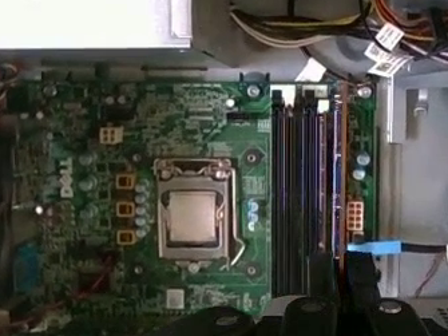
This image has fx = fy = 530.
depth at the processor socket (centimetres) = 34
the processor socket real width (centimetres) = 5
